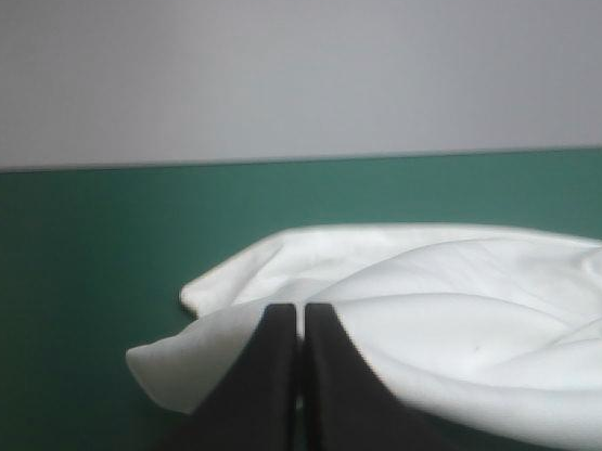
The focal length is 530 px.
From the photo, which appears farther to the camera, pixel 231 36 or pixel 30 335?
pixel 231 36

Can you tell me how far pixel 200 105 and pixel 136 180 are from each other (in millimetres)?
121

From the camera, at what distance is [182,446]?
0.068 meters

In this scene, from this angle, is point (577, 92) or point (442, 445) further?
point (577, 92)

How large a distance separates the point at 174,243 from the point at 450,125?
1.114ft

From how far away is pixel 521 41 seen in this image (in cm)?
60.2

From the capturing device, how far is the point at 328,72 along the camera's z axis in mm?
577

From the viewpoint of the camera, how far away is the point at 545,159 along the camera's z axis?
0.579m

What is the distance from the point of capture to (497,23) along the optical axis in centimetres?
59.5

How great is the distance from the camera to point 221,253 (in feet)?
1.518

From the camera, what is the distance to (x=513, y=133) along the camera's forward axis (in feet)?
2.027

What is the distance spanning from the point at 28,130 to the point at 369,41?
0.363m

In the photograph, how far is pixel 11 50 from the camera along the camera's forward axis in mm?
518

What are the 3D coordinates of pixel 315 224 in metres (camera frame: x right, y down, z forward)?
(0.013, -0.001, 0.490)

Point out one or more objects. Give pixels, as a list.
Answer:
- T-shirt [466,323]

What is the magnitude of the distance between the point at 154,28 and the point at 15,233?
0.247 meters

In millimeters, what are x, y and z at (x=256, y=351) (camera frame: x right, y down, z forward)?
(-8, 22, 94)

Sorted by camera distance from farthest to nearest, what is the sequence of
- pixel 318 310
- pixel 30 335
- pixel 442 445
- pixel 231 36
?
1. pixel 231 36
2. pixel 30 335
3. pixel 318 310
4. pixel 442 445
